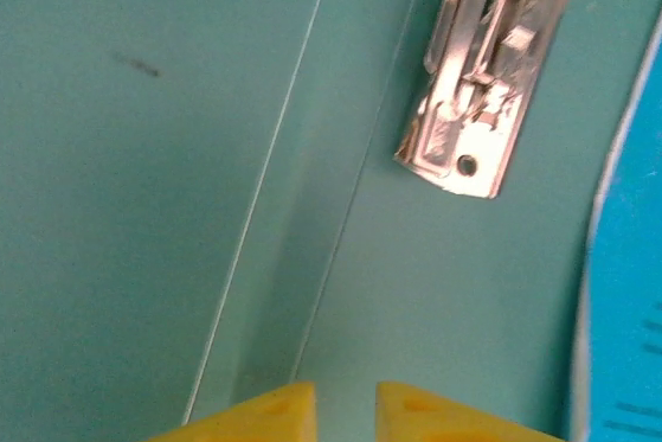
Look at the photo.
1. Q: fingertip offset to the small shiny metal clip @ (492, 78) in gripper frame?
3.2 cm to the right, then 5.8 cm up, then 3.9 cm forward.
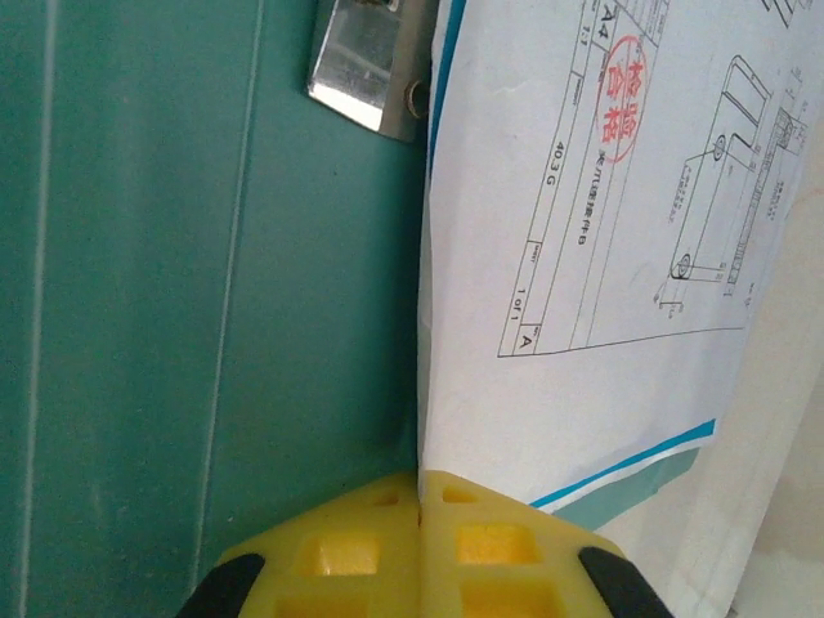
2. Q: fingertip offset to the red stamp @ (625, 110) in gripper frame?
4.5 cm to the right, then 6.3 cm up, then 5.0 cm forward.
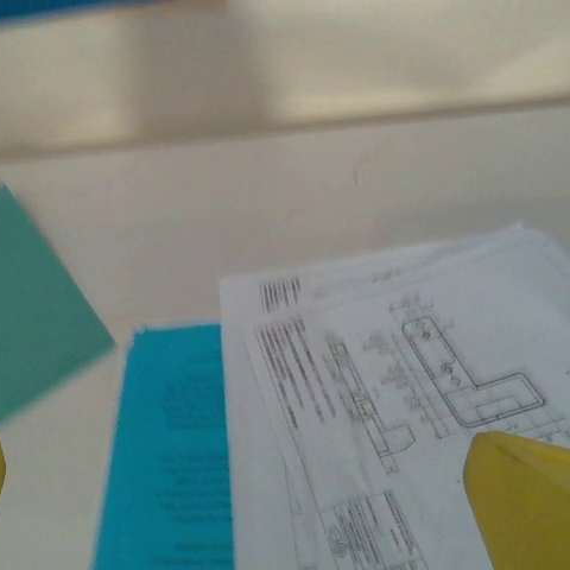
3. Q: fingertip offset to the sky-blue sheet @ (176, 451) in gripper frame?
3.1 cm to the left, then 12.9 cm down, then 12.2 cm forward.
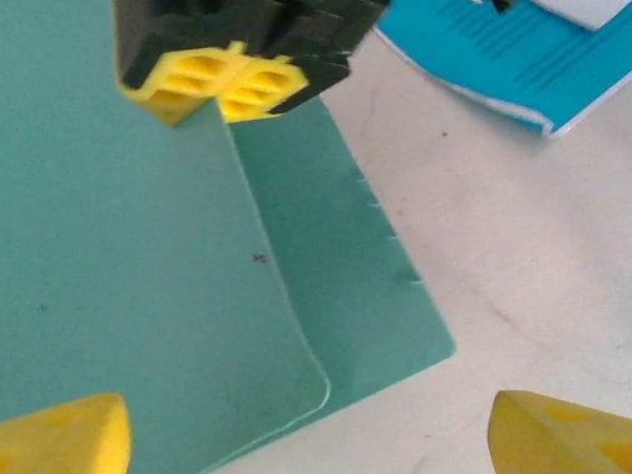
4. Q: fingertip offset to the sky-blue sheet @ (522, 45) in gripper frame?
12.8 cm to the right, then 5.1 cm up, then 23.7 cm forward.
